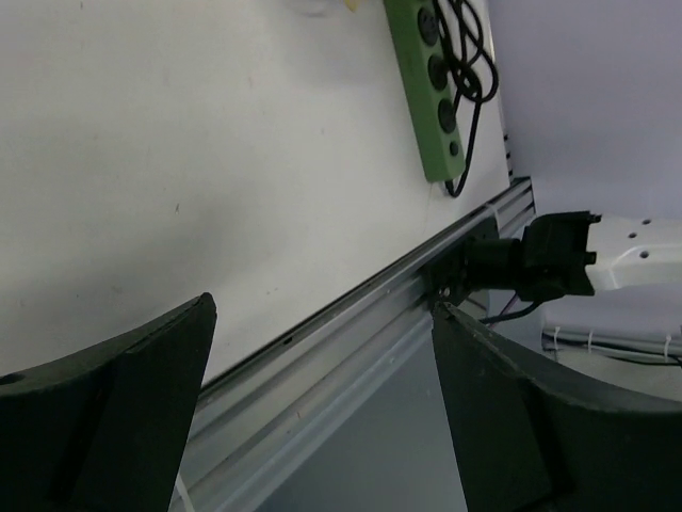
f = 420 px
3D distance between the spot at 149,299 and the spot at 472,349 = 0.196 m
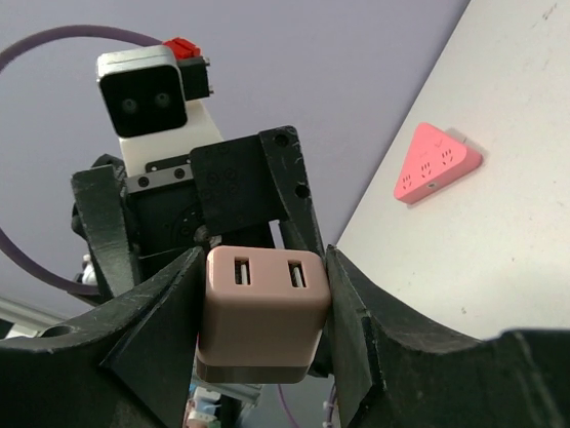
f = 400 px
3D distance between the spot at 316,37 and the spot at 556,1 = 0.387 m
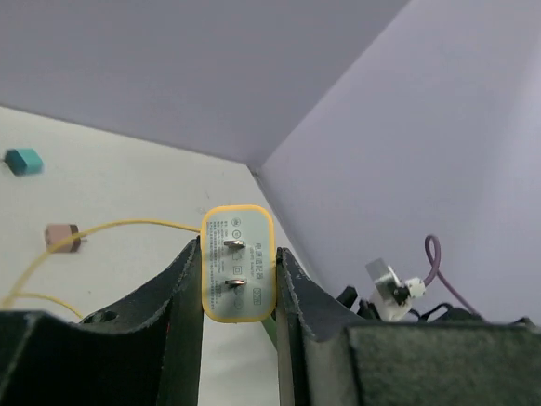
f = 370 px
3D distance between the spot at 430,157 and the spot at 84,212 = 0.790 m
